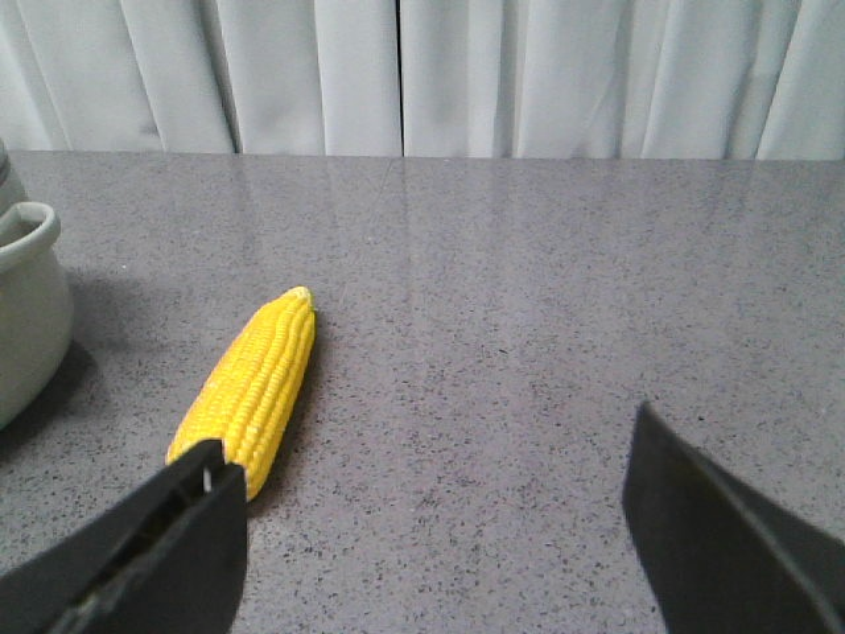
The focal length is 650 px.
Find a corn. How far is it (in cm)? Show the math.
Position in the image: (242, 408)
Opposite edges: (217, 366), (293, 401)
Size in the image = √((293 − 217)² + (401 − 366)²) = 84 px
Real size ≈ 4.6 cm
Depth = focal length × real size ÷ size in the image = 650 × 4.6 ÷ 84 = 35.6 cm
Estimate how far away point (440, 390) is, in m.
0.409
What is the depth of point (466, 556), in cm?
31.1
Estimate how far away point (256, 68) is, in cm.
71.4
